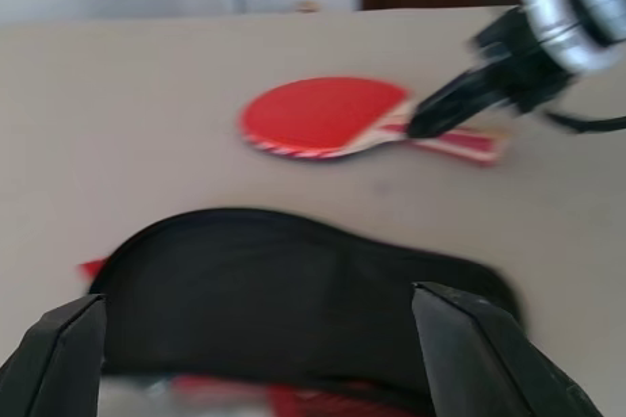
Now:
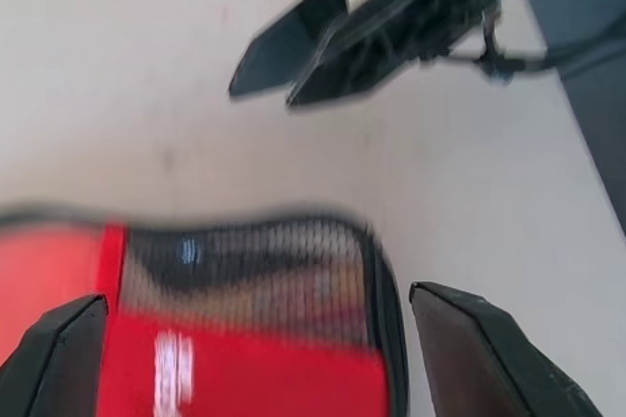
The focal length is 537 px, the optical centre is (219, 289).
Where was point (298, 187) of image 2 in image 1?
[473, 229]
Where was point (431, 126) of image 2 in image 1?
[602, 203]
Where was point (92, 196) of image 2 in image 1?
[312, 212]
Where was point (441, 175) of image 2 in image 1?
[600, 239]
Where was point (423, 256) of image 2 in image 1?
[568, 292]
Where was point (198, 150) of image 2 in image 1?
[397, 193]
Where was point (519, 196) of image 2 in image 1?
out of view
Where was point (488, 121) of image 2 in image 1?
out of view
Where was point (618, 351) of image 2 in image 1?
out of view
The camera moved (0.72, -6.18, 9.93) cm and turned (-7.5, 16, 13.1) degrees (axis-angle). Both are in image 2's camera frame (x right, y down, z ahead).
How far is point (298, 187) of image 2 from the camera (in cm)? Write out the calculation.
Same point in image 1: (473, 229)
Lens distortion: small
Without the rotation = (473, 229) rotated by (7.5, -16, -13.1) degrees = (286, 127)
Shift in y = 127 - 187 = -60 px
Pixels from centre = 127 - 289 = -162 px
Depth = (focal length × move down - pixels from centre × move ahead) / shift = (537 × (-6.18) - (-162) × 9.93) / (-60) = (-3318.66 - (-1608.66)) / (-60) = -1710 / (-60) = 28.5 cm
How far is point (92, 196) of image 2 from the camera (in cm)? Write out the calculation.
Same point in image 1: (312, 212)
Lens distortion: small
Without the rotation = (312, 212) rotated by (7.5, -16, -13.1) degrees = (134, 137)
Shift in y = 137 - 196 = -59 px
Pixels from centre = 137 - 289 = -152 px
Depth = (focal length × move down - pixels from centre × move ahead) / shift = (537 × (-6.18) - (-152) × 9.93) / (-59) = (-3318.66 - (-1509.36)) / (-59) = -1809.3 / (-59) = 30.7 cm
